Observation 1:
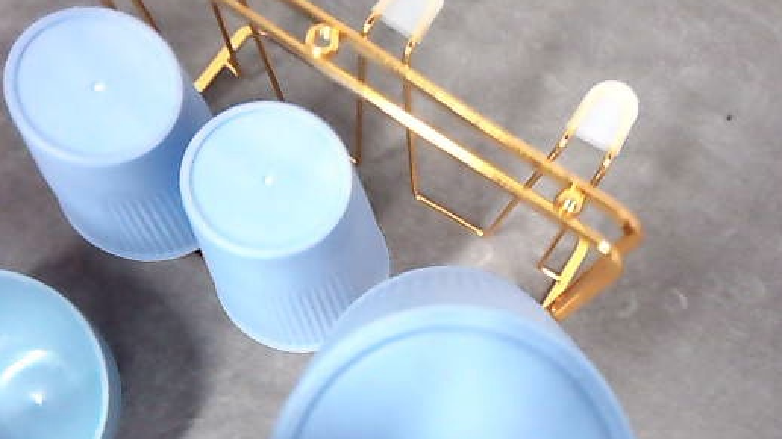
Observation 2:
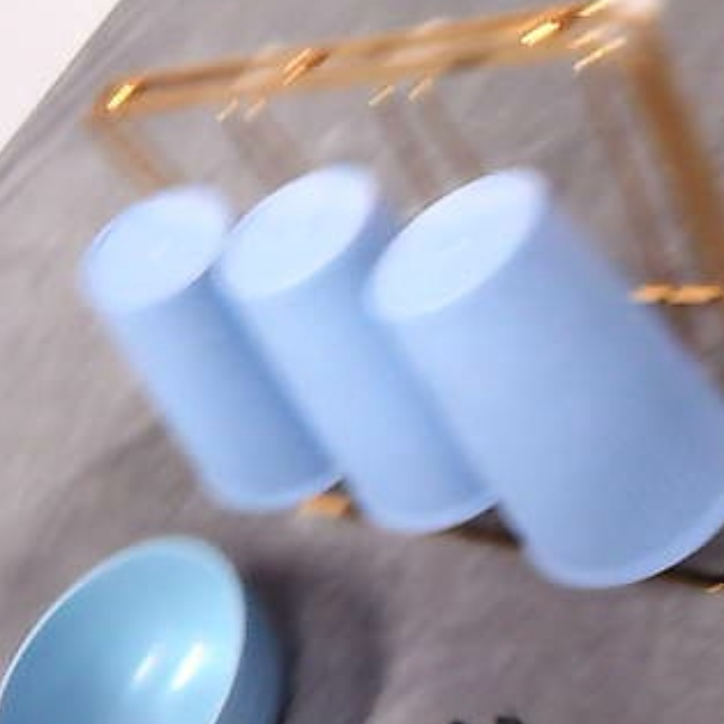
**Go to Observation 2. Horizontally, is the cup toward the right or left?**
right

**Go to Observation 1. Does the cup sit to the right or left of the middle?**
left

